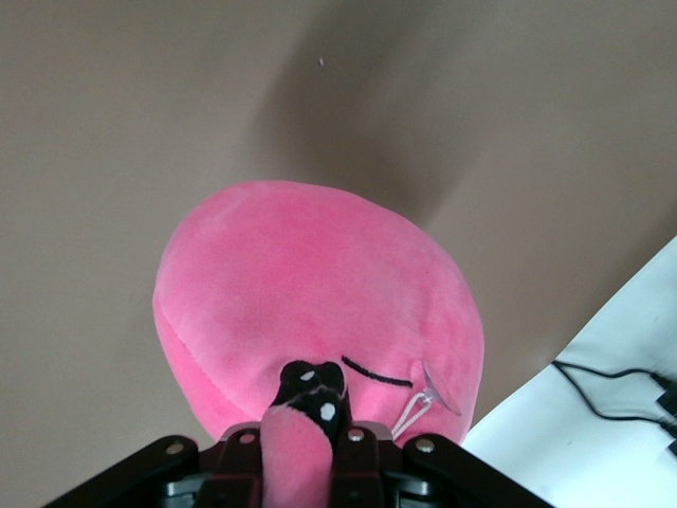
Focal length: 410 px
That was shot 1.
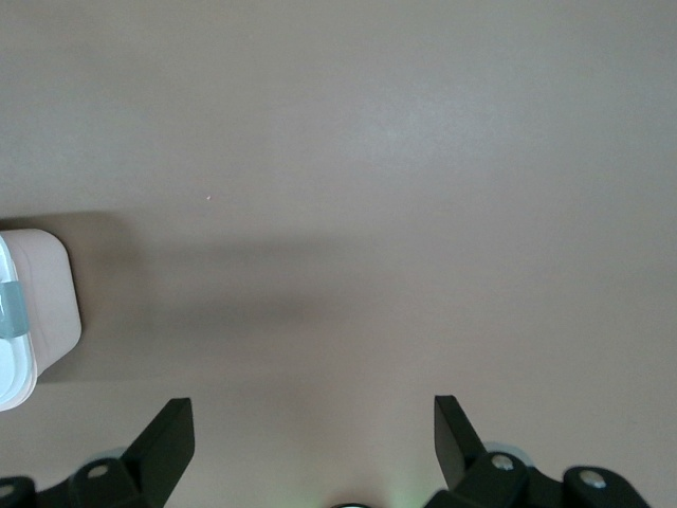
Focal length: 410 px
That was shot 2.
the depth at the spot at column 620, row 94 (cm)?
54.6 cm
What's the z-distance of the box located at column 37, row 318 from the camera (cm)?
51.3 cm
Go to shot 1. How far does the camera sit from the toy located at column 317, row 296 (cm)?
19.4 cm
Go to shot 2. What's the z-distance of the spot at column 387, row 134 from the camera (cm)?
56.6 cm
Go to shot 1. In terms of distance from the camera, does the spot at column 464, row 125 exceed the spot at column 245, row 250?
Yes
